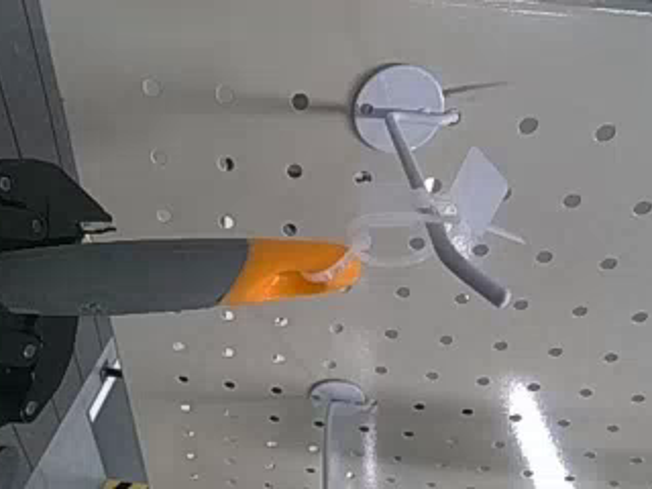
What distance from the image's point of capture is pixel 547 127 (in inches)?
6.87

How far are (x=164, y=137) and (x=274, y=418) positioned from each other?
0.638 feet

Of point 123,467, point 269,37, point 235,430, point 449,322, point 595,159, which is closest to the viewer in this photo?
point 269,37

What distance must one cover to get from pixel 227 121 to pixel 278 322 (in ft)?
0.365

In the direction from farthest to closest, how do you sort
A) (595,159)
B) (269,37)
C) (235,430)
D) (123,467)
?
(123,467)
(235,430)
(595,159)
(269,37)

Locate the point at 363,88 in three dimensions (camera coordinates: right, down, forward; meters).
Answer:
(0.013, -0.057, 0.164)

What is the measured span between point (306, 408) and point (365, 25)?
217 mm

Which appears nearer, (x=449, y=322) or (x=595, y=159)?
(x=595, y=159)

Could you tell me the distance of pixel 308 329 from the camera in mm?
236

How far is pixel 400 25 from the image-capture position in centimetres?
15.5

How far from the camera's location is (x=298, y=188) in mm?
190

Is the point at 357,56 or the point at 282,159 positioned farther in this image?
the point at 282,159

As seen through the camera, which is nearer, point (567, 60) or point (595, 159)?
point (567, 60)

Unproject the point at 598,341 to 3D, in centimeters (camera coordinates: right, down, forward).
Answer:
(13.9, 5.0, 23.6)

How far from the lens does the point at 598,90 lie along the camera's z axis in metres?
0.167

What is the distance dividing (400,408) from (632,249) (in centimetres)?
14.9

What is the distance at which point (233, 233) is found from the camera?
0.203m

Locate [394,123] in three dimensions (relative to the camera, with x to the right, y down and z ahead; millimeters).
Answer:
(23, -42, 155)

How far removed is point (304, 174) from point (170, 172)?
5.8cm

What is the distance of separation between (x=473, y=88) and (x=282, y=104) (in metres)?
0.071

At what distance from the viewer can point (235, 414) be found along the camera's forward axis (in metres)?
0.282

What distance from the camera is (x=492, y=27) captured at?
0.155m

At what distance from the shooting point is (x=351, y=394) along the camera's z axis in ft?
0.867
